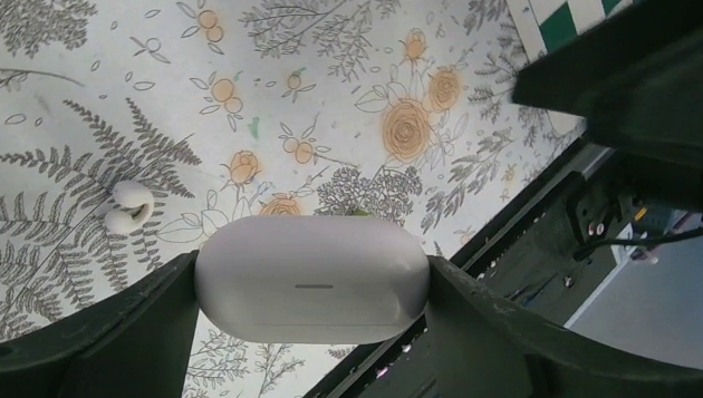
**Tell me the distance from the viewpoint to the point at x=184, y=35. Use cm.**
24.1 cm

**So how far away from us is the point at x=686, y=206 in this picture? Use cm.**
43.0 cm

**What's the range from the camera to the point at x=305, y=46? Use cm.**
27.8 cm

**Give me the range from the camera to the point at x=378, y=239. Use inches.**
5.0 in

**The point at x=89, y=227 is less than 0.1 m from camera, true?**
no

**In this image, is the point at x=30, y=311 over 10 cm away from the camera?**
yes

